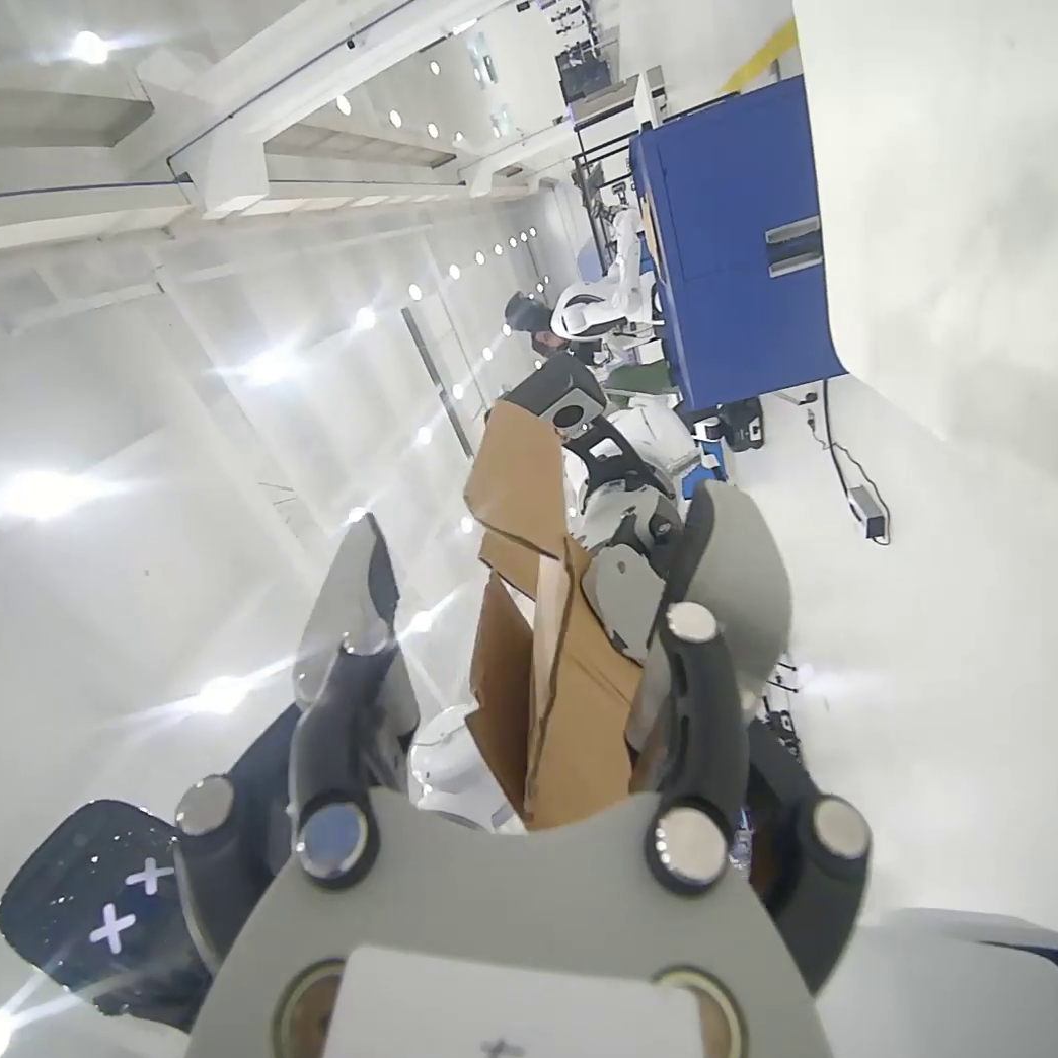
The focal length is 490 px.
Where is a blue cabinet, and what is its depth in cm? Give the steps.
Location: (734, 253)
Edges: (714, 103), (765, 393)
Span in the image = √((765 - 714)² + (393 - 103)²) = 294 px
True span ≈ 61.3 cm
Depth = focal length × true span / span in the image = 490 × 61.3 / 294 = 102.2 cm
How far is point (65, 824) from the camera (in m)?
0.435
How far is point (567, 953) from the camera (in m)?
0.049
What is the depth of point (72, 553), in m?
3.092
